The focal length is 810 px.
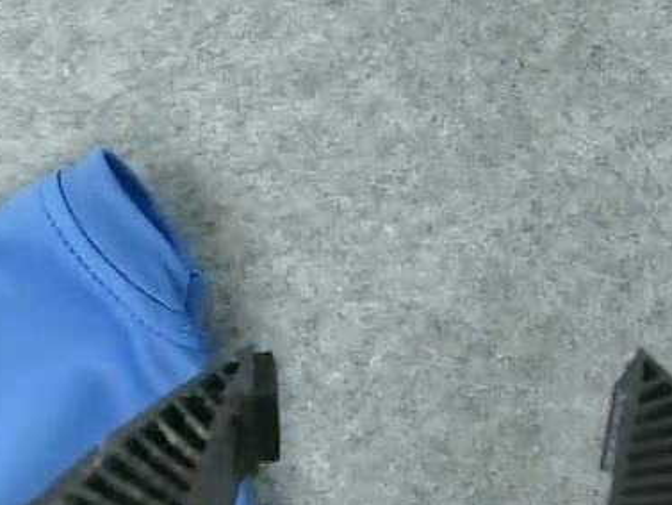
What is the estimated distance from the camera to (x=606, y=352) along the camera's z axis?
22.9 centimetres

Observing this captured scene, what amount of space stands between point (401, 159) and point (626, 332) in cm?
8.1

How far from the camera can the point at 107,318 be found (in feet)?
0.779

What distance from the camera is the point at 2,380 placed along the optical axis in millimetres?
241

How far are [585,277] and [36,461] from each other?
0.167 meters

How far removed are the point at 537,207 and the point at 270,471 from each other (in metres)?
0.112

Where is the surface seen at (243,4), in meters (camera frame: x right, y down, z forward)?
(-0.029, -0.078, 0.255)

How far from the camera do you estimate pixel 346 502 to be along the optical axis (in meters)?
0.241

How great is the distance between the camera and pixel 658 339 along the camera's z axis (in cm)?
22.6

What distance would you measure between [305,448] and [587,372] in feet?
0.279

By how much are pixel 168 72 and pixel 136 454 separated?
178mm

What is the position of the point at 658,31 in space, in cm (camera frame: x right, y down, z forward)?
(9.1, -6.2, 23.1)

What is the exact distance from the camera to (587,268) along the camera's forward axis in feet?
0.758

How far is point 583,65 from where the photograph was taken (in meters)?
0.234

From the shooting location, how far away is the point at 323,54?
0.249 metres

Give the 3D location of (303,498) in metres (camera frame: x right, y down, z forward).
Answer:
(-0.010, 0.074, 0.243)

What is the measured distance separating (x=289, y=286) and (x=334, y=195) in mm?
31

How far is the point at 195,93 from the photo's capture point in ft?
0.840
